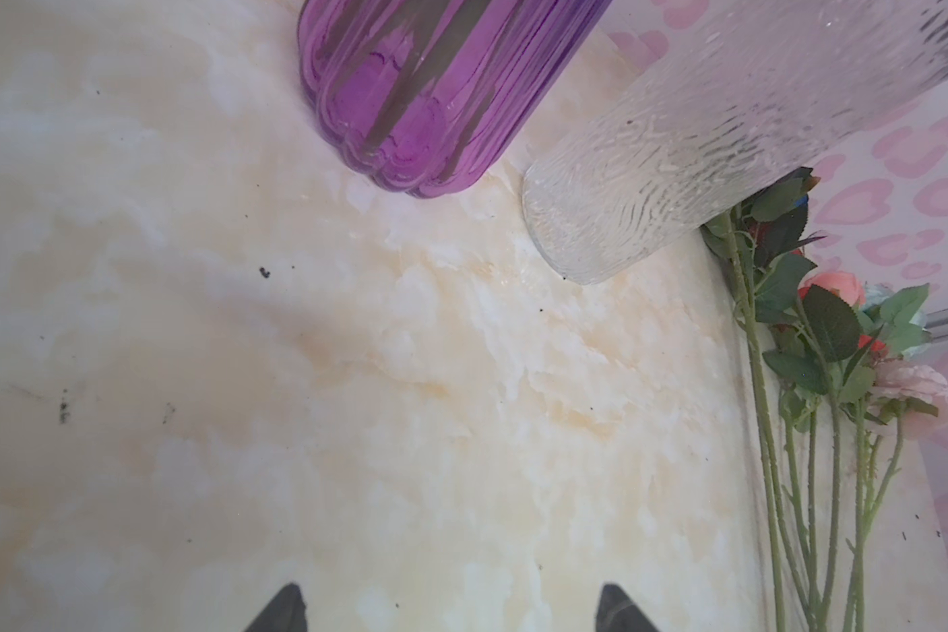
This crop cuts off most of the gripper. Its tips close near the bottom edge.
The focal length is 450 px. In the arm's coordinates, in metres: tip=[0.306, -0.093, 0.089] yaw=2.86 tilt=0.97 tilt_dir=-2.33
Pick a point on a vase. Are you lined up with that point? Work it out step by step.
Vase: pixel (857, 25)
Going straight down, the gripper lands at: (311, 583)
Offset right in the image ≈ 0.122 m
Offset up in the image ≈ 0.166 m
Image right, in the arm's axes = (cos(yaw), sin(yaw)) = (cos(2.86), sin(2.86)) = (-0.961, 0.278)
Image up, in the arm's axes = (-sin(yaw), cos(yaw)) = (-0.278, -0.961)
Move = offset right * image right + offset up * image up = 0.122 * (-0.961, 0.278) + 0.166 * (-0.278, -0.961) = (-0.163, -0.126) m
Target = tip + move = (0.306, -0.093) + (-0.163, -0.126) = (0.143, -0.219) m
Length of the move = sqrt((-0.163)^2 + (-0.126)^2) = 0.206 m
Lined up (within 0.02 m)? 0.206 >= 0.02, so no
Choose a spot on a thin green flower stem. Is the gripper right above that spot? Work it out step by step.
Thin green flower stem: pixel (781, 631)
Going straight down, the gripper lands at: (311, 583)
Offset right in the image ≈ 0.313 m
Offset up in the image ≈ -0.045 m
Image right, in the arm's axes = (cos(yaw), sin(yaw)) = (cos(2.86), sin(2.86)) = (-0.961, 0.278)
Image up, in the arm's axes = (-sin(yaw), cos(yaw)) = (-0.278, -0.961)
Move = offset right * image right + offset up * image up = 0.313 * (-0.961, 0.278) + (-0.045) * (-0.278, -0.961) = (-0.288, 0.130) m
Target = tip + move = (0.306, -0.093) + (-0.288, 0.130) = (0.018, 0.037) m
Length of the move = sqrt((-0.288)^2 + 0.130^2) = 0.316 m
Lined up (within 0.02 m)? 0.316 >= 0.02, so no
